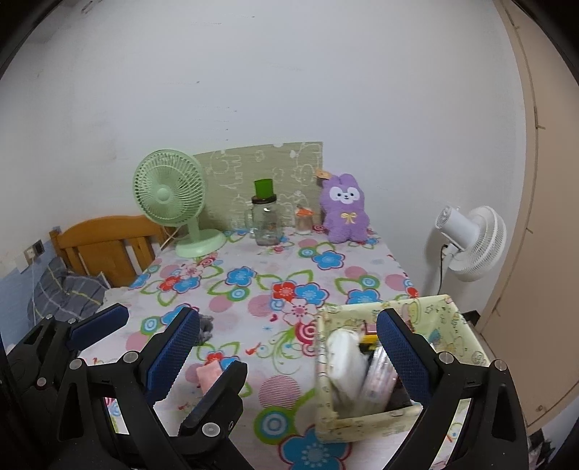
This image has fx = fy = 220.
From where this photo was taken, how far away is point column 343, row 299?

Depth: 0.420 meters.

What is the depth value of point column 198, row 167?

0.491 meters.

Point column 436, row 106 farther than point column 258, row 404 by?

0.301 meters.

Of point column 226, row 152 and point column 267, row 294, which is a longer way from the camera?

Point column 226, row 152 is deeper.

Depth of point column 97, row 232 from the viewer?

About 0.746 meters.

